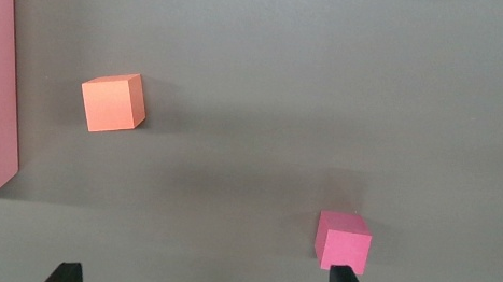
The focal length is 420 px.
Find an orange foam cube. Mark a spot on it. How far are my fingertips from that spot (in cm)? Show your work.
Where the fingertips would meet: pixel (207, 274), depth: about 16.4 cm
Orange foam cube: pixel (114, 98), depth: about 52.0 cm
Forward = object depth - fingertip depth = 52.0 - 16.4 = 35.6 cm
Right of the fingertips: about -13.8 cm
Down from the fingertips: about -8.5 cm
Straight-line distance = sqrt(forward^2 + right^2 + down^2) = sqrt(35.6^2 + (-13.8)^2 + (-8.5)^2) = 39.1 cm
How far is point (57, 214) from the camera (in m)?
0.624
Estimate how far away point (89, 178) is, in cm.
60.9
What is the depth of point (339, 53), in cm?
55.3
